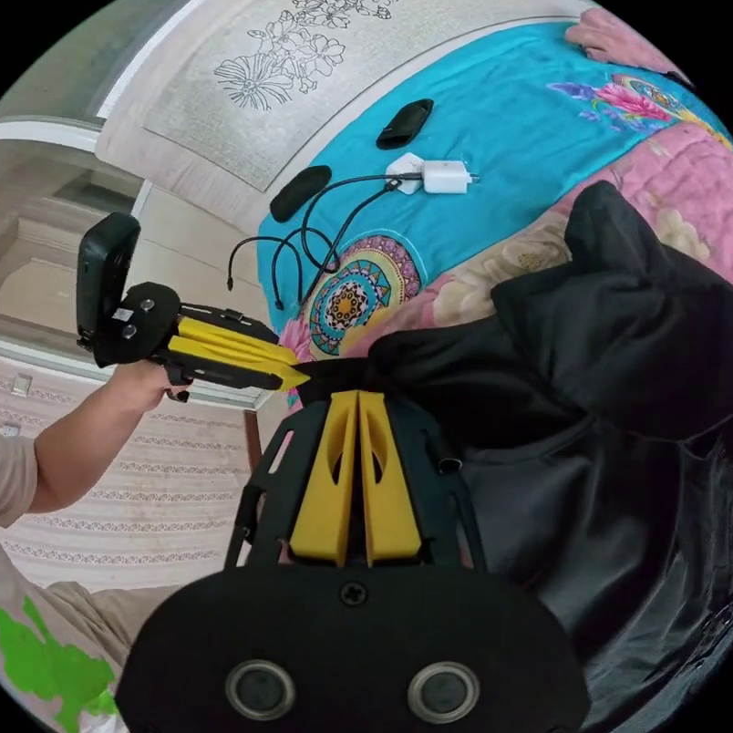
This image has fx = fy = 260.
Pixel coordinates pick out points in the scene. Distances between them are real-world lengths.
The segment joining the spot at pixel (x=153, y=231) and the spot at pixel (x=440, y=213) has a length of 0.912 metres.
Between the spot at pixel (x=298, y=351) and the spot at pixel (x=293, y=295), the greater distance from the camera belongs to the spot at pixel (x=293, y=295).
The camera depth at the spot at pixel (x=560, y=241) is 0.186 metres.
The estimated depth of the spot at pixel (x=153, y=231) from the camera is 0.617 metres.
